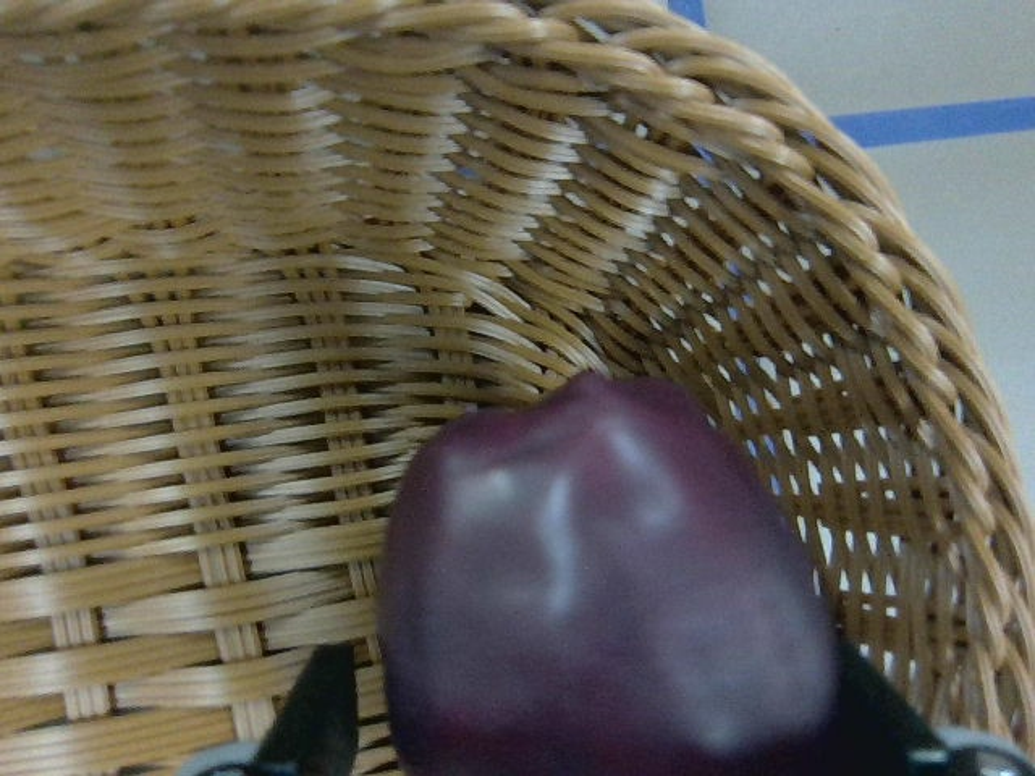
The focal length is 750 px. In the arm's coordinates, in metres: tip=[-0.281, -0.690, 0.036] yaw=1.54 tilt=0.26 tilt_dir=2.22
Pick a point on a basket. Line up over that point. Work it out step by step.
Basket: pixel (308, 227)
Going straight down, the gripper lands at: (577, 663)
Offset right in the image ~ -0.057 m
Offset up in the image ~ 0.095 m
Image right, in the arm's axes = (cos(yaw), sin(yaw)) = (cos(1.54), sin(1.54)) = (0.031, 1.000)
Image up, in the arm's axes = (-sin(yaw), cos(yaw)) = (-1.000, 0.031)
Move = offset right * image right + offset up * image up = -0.057 * (0.031, 1.000) + 0.095 * (-1.000, 0.031) = (-0.097, -0.054) m
Target = tip + move = (-0.281, -0.690) + (-0.097, -0.054) = (-0.378, -0.744) m
Length of the move = sqrt((-0.097)**2 + (-0.054)**2) = 0.111 m
Lined up already (within 0.02 m)? 0.111 >= 0.02, so no
